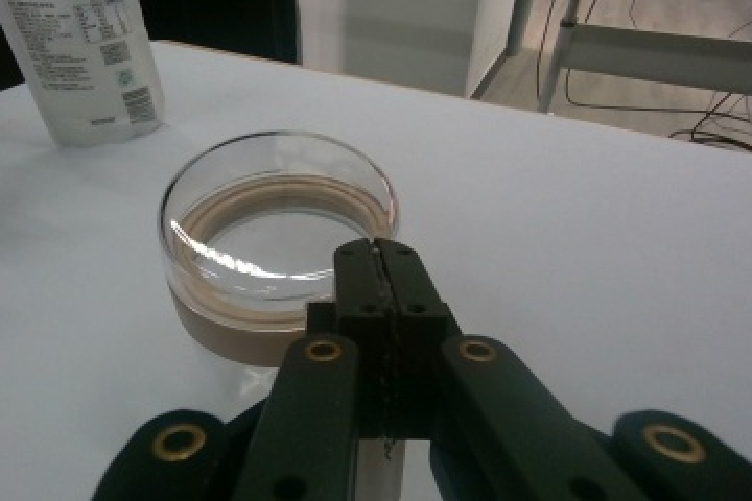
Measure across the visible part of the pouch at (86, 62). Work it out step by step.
True size ≈ 9.9 cm
Edges: (25, 78), (149, 47)
Apparent size = √((149 - 25)² + (78 - 47)²) = 128 px
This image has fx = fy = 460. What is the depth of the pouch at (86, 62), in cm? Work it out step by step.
Depth = focal length × true size / apparent size = 460 × 9.9 / 128 = 35.6 cm
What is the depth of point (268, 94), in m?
0.469
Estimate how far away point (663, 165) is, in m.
0.351
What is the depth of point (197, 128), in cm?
41.7
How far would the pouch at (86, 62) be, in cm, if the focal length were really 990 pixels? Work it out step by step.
Depth = focal length × true size / apparent size = 990 × 9.9 / 128 = 76.6 cm
